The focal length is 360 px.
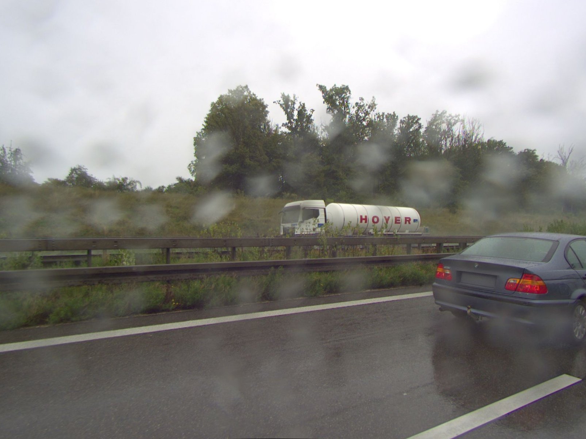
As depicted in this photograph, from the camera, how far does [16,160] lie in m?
52.3

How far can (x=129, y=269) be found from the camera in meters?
6.08

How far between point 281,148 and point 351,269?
163 feet

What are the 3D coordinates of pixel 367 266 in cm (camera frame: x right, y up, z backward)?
(184, -111, -900)

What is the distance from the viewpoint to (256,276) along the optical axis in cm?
727

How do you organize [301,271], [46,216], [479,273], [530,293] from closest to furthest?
[530,293]
[479,273]
[301,271]
[46,216]

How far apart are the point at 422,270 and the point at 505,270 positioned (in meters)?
1.14

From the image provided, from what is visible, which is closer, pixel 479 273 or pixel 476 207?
pixel 479 273

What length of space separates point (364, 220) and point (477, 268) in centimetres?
2174

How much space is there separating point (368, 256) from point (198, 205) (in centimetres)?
2946

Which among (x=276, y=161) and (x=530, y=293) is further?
(x=276, y=161)

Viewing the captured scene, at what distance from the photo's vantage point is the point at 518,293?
4.36 metres

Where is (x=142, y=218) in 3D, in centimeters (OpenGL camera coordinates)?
(-1305, 11, -3068)

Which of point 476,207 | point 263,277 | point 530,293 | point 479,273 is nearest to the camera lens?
point 530,293

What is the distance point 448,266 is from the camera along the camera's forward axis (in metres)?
5.00

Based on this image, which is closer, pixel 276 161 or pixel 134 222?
pixel 134 222

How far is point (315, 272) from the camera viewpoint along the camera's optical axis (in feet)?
26.1

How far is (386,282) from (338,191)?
44.1 meters

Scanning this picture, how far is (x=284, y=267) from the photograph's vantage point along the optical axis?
25.1 feet

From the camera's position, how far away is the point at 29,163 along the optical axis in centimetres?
5442

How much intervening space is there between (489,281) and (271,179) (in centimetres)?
5431

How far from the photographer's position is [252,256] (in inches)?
333

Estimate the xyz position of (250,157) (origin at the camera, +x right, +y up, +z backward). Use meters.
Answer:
(-6.84, 9.50, -57.30)
